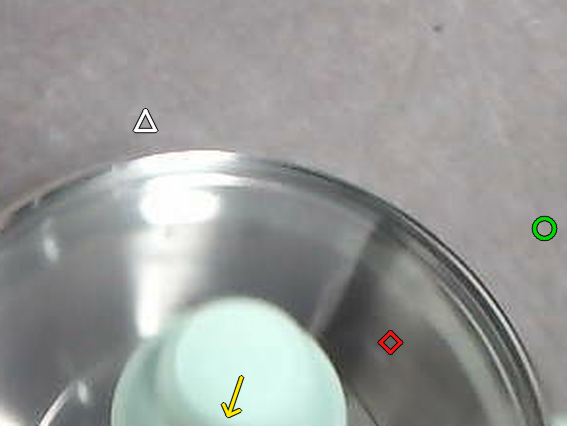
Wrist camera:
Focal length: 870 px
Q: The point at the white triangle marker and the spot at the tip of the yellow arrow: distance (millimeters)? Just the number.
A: 283
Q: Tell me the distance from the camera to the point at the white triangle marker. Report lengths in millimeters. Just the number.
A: 428
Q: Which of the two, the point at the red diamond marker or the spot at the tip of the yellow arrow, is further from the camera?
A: point at the red diamond marker
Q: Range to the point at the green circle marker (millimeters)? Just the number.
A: 425
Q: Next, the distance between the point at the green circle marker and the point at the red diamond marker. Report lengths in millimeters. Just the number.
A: 216
